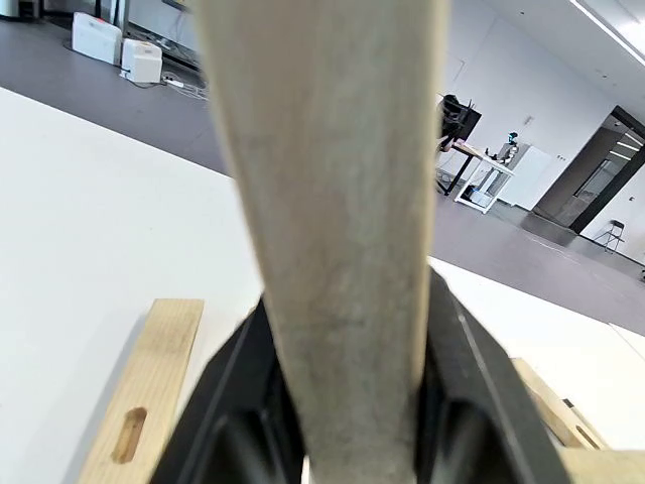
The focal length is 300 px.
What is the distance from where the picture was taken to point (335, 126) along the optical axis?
0.042 m

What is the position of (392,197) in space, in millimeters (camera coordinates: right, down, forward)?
(9, -9, 47)

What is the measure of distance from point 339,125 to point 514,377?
0.052m

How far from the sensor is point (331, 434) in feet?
0.200

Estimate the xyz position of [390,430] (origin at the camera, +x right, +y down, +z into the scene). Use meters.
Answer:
(0.011, 0.034, 0.060)

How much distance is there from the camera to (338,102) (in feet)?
0.135

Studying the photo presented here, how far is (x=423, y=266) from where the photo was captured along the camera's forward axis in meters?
0.053

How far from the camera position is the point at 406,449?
0.203 feet

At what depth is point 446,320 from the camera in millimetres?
62

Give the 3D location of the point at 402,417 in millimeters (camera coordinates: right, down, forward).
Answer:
(13, 31, 59)

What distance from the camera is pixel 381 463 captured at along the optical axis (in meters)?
0.064

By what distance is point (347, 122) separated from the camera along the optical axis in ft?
0.138

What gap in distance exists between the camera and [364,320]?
53 millimetres
